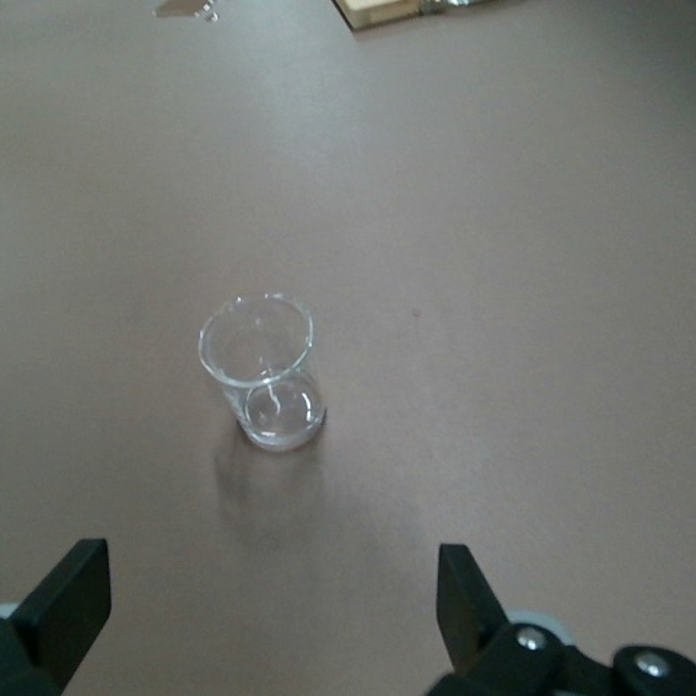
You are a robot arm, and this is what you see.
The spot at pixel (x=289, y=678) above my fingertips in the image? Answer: Nope
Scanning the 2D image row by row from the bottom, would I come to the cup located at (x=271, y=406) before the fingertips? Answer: Nope
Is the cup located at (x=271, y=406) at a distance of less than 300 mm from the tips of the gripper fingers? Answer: Yep
